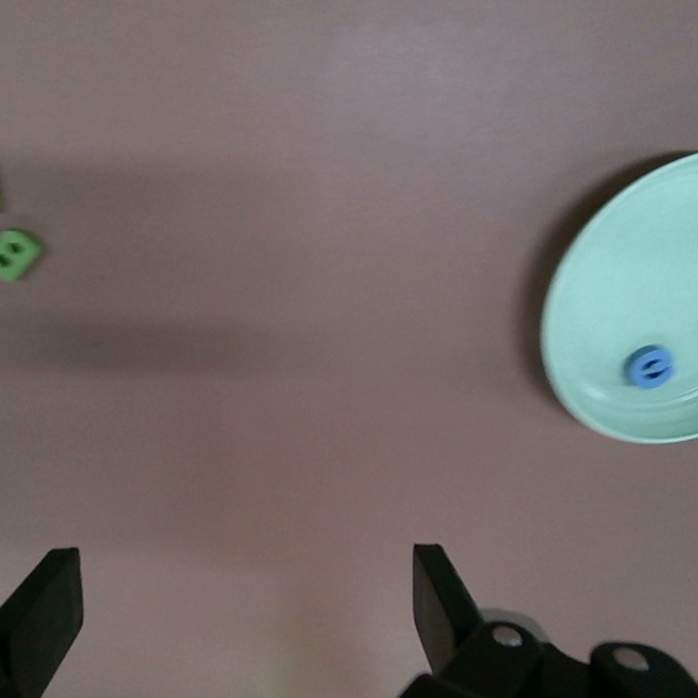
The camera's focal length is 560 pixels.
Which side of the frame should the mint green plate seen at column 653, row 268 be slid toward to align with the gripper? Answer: left
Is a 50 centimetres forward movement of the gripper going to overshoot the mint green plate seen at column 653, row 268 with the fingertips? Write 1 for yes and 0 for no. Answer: 1
